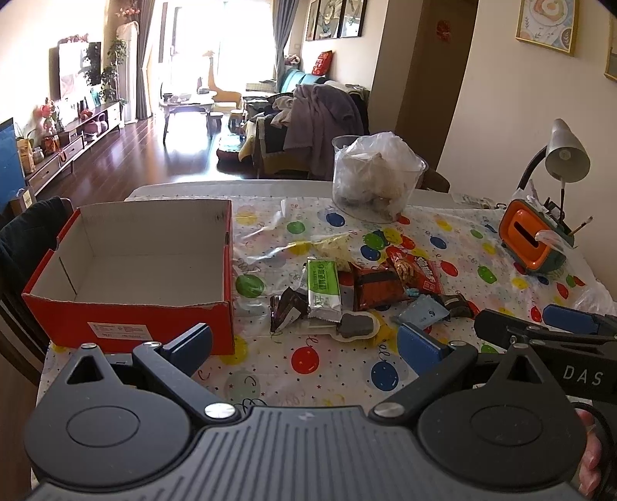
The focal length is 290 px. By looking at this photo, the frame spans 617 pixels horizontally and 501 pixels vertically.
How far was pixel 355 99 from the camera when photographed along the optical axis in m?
1.976

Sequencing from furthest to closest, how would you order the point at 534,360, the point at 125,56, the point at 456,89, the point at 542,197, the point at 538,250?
1. the point at 125,56
2. the point at 456,89
3. the point at 542,197
4. the point at 538,250
5. the point at 534,360

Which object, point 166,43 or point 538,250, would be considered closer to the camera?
point 538,250

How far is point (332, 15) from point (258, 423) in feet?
12.160

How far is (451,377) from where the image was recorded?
0.235ft

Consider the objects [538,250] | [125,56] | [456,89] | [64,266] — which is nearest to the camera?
[64,266]

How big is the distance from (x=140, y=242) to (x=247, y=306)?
22.7 centimetres

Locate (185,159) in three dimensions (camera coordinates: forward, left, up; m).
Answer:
(2.716, 1.251, 1.014)

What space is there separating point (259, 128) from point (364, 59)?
1.124 metres

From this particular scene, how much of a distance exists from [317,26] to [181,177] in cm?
275.6

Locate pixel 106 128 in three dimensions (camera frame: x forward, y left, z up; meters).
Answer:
(2.952, 2.696, 1.738)

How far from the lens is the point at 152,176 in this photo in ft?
7.852

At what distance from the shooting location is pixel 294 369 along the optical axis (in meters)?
0.348

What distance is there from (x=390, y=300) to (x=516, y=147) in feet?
3.189

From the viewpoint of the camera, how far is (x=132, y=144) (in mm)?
3026

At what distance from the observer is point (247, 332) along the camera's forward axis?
15.07 inches

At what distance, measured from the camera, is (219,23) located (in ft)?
10.847

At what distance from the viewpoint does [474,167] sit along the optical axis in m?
1.127

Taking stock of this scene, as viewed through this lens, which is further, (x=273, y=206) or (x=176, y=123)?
(x=176, y=123)

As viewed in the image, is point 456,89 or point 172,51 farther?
point 172,51

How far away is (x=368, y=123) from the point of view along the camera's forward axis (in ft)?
6.876

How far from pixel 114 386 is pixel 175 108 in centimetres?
370.5

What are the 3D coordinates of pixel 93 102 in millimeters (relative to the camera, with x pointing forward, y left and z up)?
(2772, 2955, 2150)
